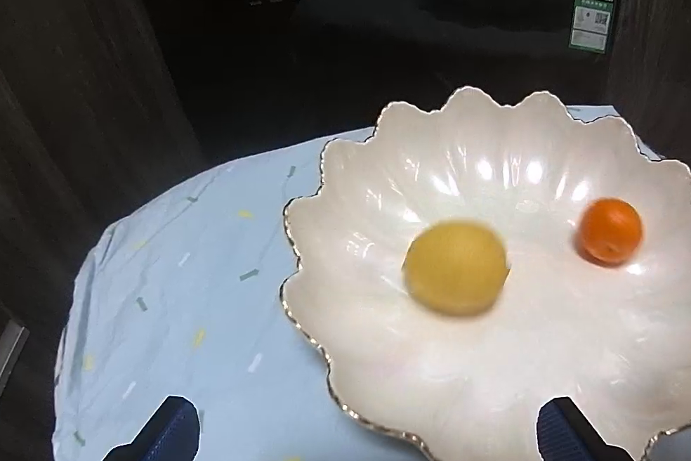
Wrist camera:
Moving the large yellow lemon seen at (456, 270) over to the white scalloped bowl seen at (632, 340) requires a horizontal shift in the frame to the right.
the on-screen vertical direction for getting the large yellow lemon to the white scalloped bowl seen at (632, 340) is down
